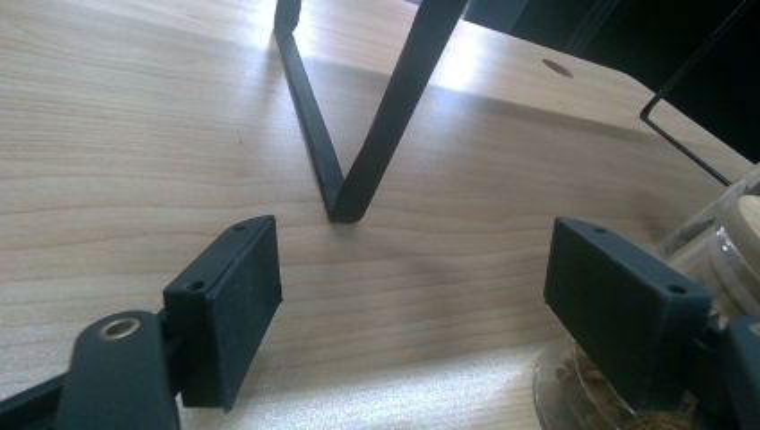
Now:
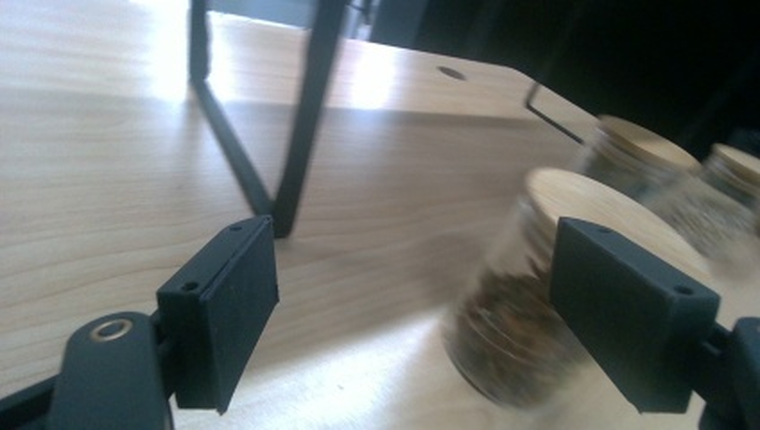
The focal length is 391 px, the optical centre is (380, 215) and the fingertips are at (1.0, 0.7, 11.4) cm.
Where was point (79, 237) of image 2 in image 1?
[118, 180]
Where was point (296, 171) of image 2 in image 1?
[380, 146]
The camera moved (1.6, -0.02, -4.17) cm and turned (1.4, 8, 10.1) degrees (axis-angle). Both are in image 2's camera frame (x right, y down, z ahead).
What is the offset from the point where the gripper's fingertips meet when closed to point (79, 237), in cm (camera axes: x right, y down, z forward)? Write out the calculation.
In image 1: (118, 180)
Lens distortion: small
Without the rotation = (118, 180) rotated by (-1.4, -8, -10.1) degrees = (29, 243)
Disparity in x = 29 - 79 = -50 px
Pixels from centre = 29 - 380 = -351 px
Depth = (focal length · move right - pixels from centre · move ahead) / disparity = (391 · 1.6 - (-351) · (-4.17)) / (-50) = (625.6 - 1463.67) / (-50) = -838.07 / (-50) = 16.8 cm
Right of the camera ≈ -13.1 cm
Down from the camera ≈ 1.0 cm
From the fingertips = (right, down, depth) - fingertips = (-13.1, 1.0, 16.8) - (1.0, 0.7, 11.4) = (-14.1, 0.3, 5.4) cm
Between the fingers? no
